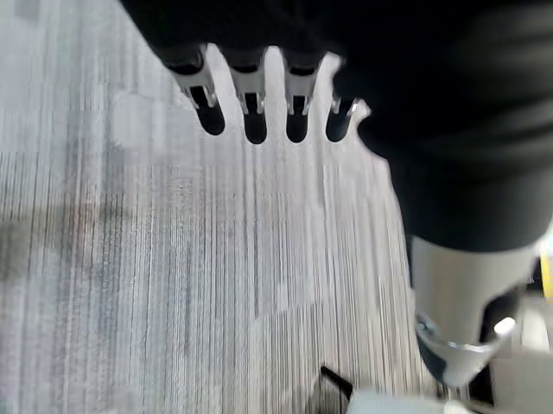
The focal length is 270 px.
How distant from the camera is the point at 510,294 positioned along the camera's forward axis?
0.084 m

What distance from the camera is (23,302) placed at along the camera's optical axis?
0.380 metres

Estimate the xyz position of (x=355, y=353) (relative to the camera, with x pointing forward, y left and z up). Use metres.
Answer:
(0.902, -0.246, -0.433)

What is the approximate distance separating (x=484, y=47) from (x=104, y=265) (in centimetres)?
53.0

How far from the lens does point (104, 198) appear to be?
0.465 meters

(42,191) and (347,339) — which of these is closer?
(42,191)

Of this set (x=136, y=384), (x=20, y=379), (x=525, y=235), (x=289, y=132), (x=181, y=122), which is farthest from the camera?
(x=181, y=122)

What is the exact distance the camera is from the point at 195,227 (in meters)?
0.571

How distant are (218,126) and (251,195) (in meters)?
0.539

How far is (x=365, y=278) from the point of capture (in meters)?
1.009

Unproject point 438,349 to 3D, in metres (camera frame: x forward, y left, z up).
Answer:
(0.117, -0.067, -0.055)

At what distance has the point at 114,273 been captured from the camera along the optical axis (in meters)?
0.460

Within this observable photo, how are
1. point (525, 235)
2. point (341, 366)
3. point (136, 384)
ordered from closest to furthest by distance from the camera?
1. point (525, 235)
2. point (136, 384)
3. point (341, 366)

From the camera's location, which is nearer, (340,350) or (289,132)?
(289,132)

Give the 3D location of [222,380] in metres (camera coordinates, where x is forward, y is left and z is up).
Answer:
(0.569, 0.123, -0.330)

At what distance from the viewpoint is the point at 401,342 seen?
44.11 inches

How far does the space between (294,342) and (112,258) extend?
1.608ft

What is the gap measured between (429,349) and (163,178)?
53.3cm

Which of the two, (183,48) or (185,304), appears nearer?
(183,48)

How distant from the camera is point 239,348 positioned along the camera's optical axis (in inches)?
23.99

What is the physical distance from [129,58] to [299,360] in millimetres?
795

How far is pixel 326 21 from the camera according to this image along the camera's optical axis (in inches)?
2.13

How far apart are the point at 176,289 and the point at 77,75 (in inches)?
16.25
